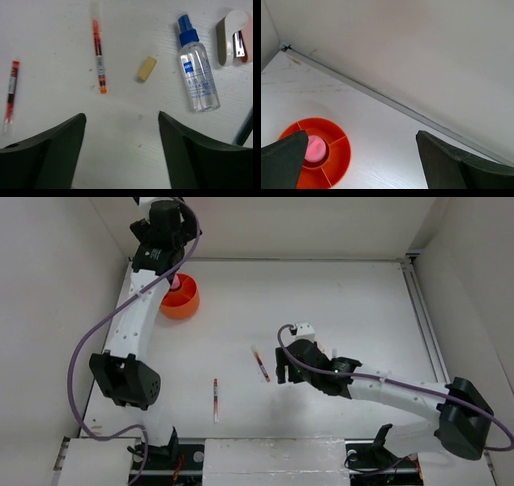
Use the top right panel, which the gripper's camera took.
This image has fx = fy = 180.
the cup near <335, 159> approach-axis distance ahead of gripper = 0.099 meters
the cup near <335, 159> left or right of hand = left
